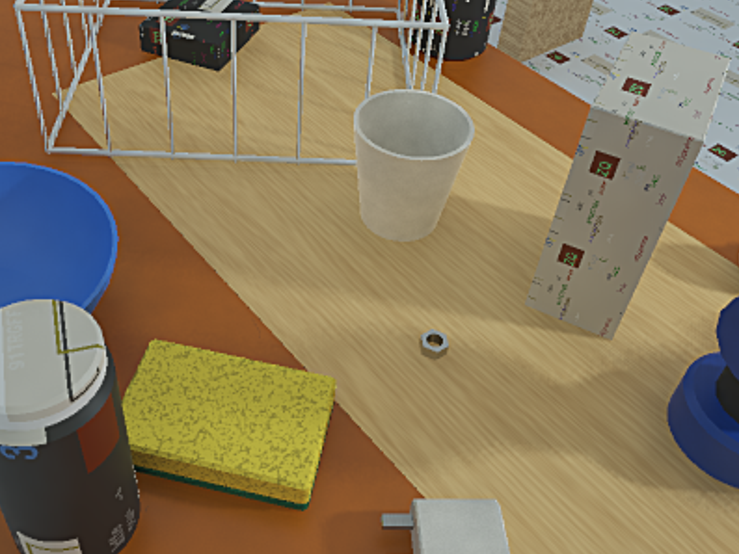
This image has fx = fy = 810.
Query: Does the box seen at x=626, y=179 sit beyond the 9 in mark from the camera?
Result: yes
Query: Which one's further back, the spot at pixel x=596, y=203 or the charger seen at x=453, y=543?
Result: the spot at pixel x=596, y=203
Query: how far away is the spot at pixel x=198, y=445 from the camera in this shot
Result: 16.9 in
